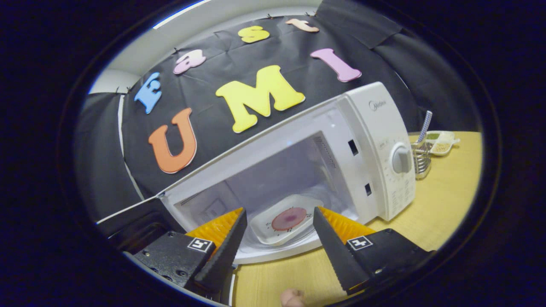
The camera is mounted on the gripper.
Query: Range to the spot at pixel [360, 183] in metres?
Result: 0.166 m
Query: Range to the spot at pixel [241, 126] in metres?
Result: 0.495 m
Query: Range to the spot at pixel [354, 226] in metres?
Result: 0.091 m
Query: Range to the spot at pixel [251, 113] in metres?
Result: 0.503 m
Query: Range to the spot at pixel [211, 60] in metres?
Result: 0.483 m
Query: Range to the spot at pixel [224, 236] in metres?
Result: 0.087 m
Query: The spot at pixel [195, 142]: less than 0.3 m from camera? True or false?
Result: False
